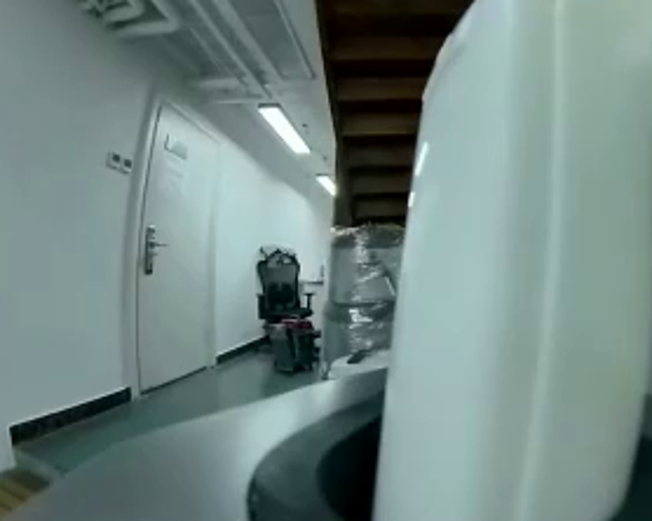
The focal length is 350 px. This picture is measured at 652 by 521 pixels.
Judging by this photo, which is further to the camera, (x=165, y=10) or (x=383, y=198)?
(x=383, y=198)

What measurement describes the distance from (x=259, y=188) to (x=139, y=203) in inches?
83.94

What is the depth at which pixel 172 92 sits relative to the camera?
2.801 meters

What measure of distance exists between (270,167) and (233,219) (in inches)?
47.31

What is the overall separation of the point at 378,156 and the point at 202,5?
61.60 inches

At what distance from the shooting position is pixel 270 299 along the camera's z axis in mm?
4816

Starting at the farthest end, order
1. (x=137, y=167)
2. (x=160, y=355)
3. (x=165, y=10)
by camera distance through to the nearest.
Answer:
(x=160, y=355)
(x=137, y=167)
(x=165, y=10)

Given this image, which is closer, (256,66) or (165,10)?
(165,10)

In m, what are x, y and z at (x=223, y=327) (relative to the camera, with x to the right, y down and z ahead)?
(-1.052, 0.689, 3.899)

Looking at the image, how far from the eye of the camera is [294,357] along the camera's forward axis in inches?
134.26

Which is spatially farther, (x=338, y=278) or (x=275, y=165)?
(x=275, y=165)

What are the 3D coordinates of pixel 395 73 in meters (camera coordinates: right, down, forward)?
(0.392, -1.213, 2.091)

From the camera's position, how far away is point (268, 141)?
15.525 ft

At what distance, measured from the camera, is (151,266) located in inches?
110.01

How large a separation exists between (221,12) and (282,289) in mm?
3412

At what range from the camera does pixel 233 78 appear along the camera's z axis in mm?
2832

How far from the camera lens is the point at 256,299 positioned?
4704mm

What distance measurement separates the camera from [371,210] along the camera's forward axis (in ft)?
10.007

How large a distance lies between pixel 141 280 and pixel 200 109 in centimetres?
158.4

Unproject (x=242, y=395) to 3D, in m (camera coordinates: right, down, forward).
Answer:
(-0.673, 1.045, 2.920)

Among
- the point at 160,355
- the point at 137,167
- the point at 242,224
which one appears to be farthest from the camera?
the point at 242,224

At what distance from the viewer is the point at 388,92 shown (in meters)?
2.130

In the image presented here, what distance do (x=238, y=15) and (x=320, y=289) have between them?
352.7 centimetres
